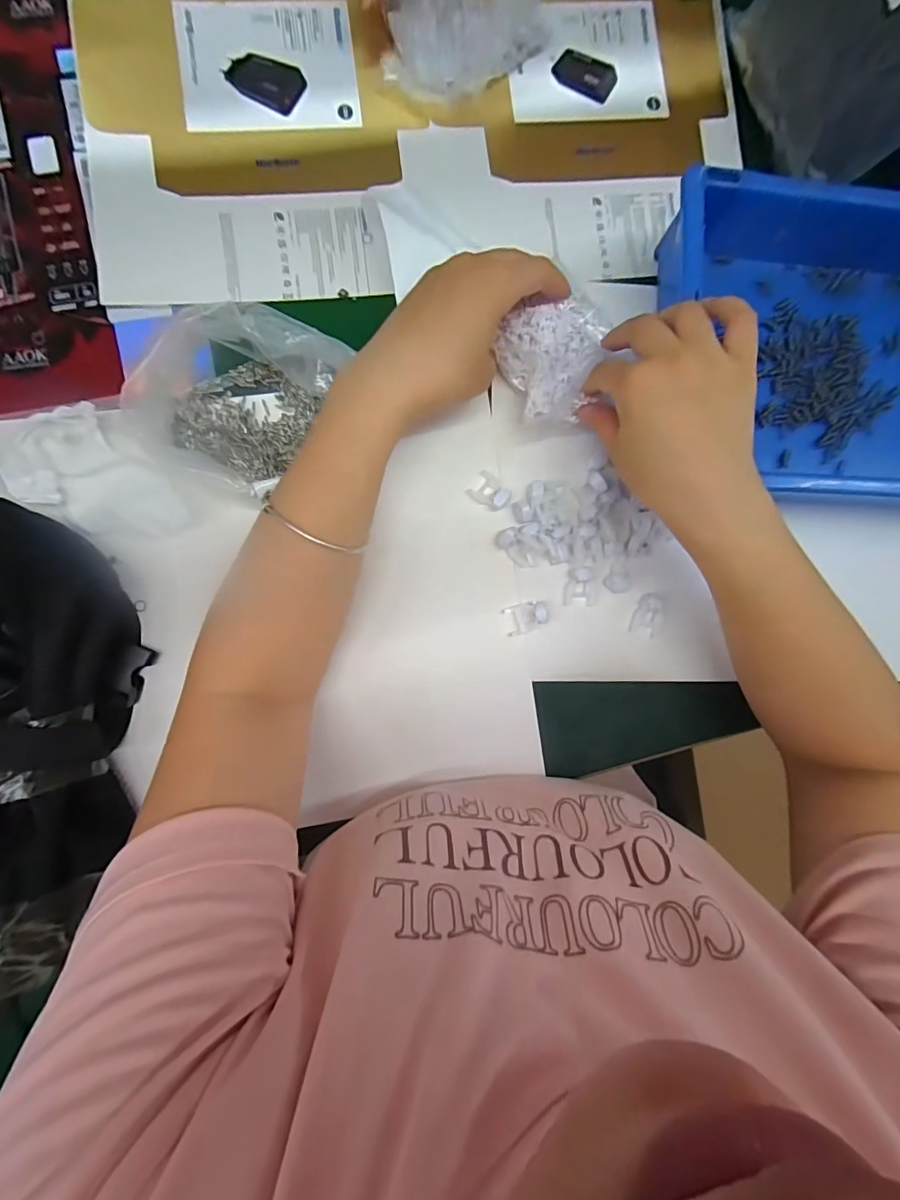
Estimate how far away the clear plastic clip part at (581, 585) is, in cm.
34.4
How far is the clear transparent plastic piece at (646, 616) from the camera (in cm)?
34.9
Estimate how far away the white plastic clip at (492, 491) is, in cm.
33.8
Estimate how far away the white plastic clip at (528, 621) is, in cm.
34.0
